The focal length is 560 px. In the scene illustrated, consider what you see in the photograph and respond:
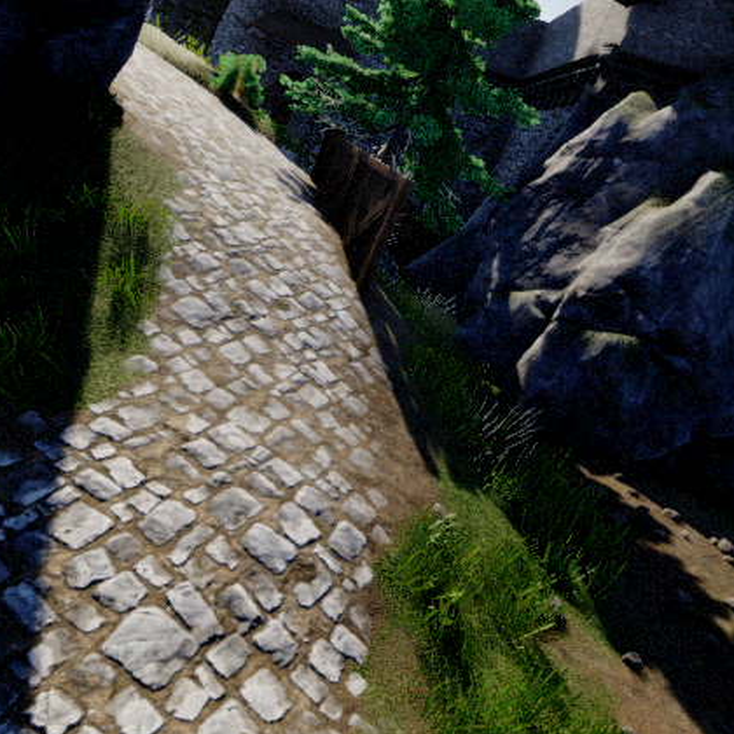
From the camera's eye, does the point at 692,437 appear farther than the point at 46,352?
Yes

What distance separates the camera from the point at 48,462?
15.5 ft

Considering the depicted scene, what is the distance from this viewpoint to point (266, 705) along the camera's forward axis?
12.2 ft

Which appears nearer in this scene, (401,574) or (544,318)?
(401,574)

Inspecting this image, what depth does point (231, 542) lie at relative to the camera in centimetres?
456

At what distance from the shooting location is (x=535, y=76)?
72.3 feet

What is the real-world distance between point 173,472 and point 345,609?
6.07ft

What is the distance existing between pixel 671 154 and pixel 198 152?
33.1ft

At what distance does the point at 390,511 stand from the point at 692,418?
739cm

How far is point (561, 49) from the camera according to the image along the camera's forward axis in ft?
65.1

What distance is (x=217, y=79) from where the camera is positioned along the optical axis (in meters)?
16.1

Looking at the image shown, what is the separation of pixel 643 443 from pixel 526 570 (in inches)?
208

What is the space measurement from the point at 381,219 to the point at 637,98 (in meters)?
8.89

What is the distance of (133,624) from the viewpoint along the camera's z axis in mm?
3849

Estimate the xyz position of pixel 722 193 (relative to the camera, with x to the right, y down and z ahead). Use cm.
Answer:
(721, -353, 1057)

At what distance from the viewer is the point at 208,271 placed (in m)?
7.52

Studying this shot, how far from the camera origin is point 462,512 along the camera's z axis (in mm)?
6385

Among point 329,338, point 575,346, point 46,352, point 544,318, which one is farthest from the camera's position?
point 544,318

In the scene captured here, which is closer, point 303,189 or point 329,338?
point 329,338

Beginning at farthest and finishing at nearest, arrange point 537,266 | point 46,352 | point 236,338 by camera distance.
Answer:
point 537,266 → point 236,338 → point 46,352

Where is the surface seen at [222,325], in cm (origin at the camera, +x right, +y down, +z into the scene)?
(-168, -49, 689)

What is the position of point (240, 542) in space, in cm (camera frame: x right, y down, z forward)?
(-98, 139, 458)

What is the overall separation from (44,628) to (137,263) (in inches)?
179
